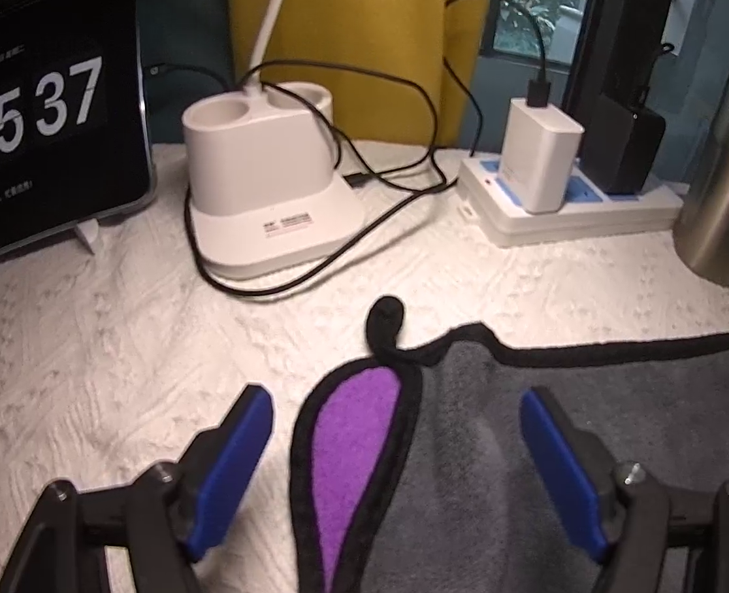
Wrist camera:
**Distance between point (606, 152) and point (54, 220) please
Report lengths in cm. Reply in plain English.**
About 38.8 cm apart.

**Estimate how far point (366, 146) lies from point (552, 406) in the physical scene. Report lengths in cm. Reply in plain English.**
Around 24.8 cm.

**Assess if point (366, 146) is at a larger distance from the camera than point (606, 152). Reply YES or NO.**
YES

